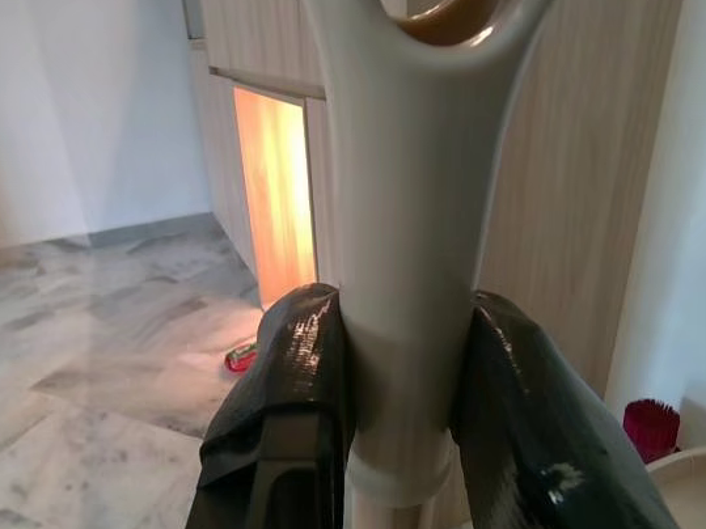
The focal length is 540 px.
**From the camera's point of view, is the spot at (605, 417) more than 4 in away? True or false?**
false

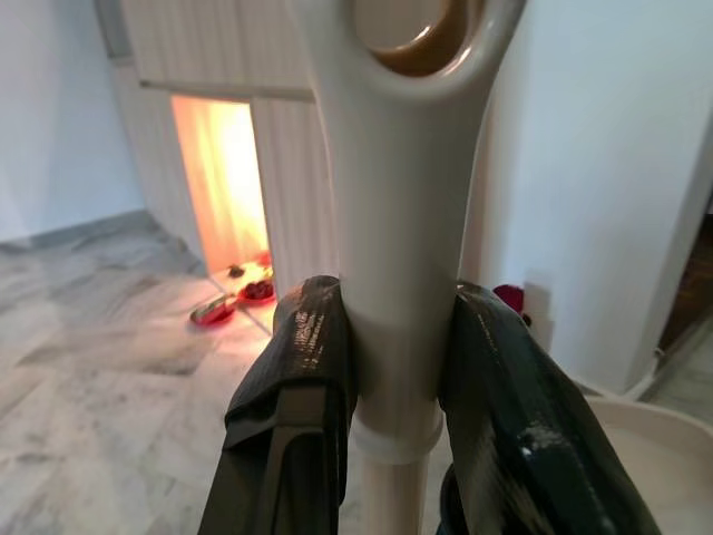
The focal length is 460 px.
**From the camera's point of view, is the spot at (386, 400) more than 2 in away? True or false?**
true

